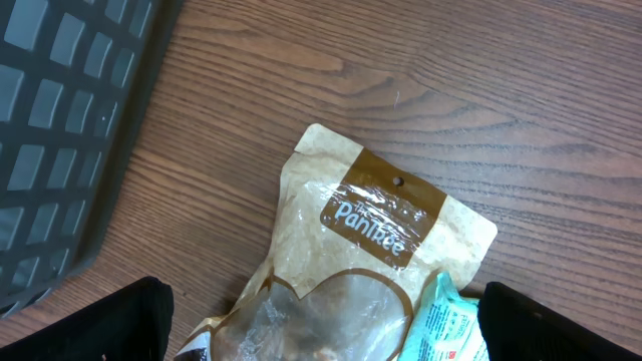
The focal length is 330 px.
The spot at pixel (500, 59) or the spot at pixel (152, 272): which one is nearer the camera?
the spot at pixel (500, 59)
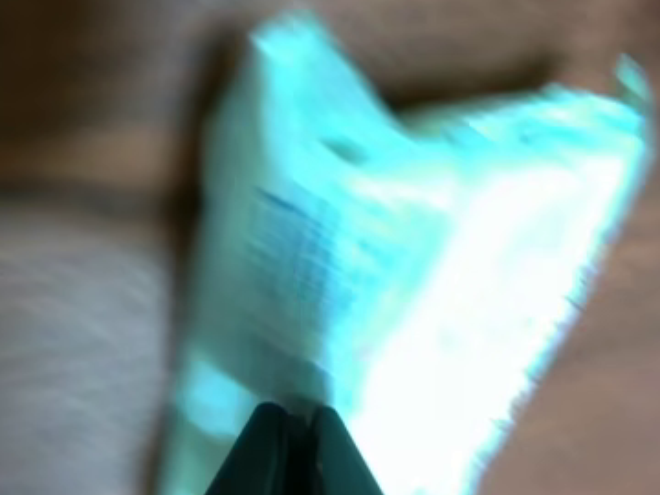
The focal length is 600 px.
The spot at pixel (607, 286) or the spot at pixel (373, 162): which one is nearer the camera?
the spot at pixel (373, 162)
